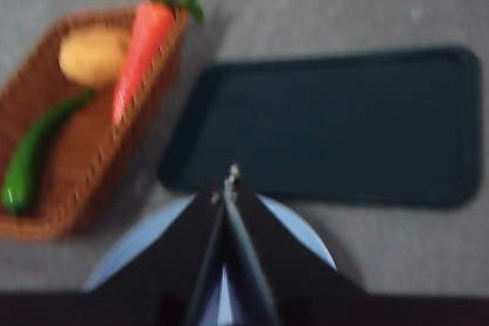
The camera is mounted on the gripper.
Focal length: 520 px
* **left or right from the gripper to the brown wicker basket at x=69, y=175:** left
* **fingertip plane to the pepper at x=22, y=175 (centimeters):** 31.7
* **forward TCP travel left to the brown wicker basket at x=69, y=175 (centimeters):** 33.5
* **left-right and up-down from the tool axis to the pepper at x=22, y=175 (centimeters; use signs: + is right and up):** (-18.9, -18.2)
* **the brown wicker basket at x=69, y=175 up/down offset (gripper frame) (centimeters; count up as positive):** -19.3
